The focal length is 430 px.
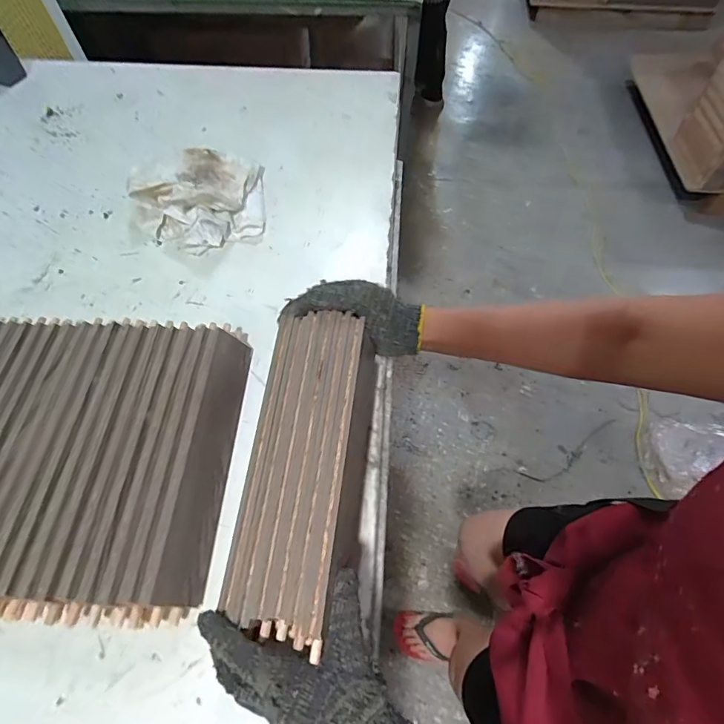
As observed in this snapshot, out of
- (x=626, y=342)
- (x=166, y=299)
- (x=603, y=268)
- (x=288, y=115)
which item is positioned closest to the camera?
(x=626, y=342)

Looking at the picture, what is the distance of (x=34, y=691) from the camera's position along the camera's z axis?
378 mm

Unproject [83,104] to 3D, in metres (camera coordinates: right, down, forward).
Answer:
(-0.548, -0.506, 0.840)

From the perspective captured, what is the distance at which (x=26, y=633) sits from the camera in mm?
400

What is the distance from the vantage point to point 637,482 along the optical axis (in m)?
1.33

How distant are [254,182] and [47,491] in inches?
20.66

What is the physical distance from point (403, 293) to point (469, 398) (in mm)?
511

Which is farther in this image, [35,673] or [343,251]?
[343,251]

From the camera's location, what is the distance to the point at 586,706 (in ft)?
1.19

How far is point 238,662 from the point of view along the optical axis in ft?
1.04

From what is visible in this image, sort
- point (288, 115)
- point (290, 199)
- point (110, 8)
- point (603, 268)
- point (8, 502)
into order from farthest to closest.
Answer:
point (603, 268) > point (110, 8) > point (288, 115) > point (290, 199) > point (8, 502)

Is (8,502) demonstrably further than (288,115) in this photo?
No

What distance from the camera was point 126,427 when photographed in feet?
1.46

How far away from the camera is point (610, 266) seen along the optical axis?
6.512ft

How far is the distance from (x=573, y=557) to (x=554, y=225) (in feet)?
6.10

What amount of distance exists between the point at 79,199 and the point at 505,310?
2.317 ft

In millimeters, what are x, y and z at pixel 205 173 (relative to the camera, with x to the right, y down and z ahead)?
(-250, -301, 681)

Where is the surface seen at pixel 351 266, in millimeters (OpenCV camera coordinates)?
(-15, -143, 642)

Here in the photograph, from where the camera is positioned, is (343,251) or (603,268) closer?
(343,251)

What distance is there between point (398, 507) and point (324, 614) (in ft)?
3.38

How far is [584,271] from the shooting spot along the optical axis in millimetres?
1950

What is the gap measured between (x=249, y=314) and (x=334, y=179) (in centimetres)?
31.5

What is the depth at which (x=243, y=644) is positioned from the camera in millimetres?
323
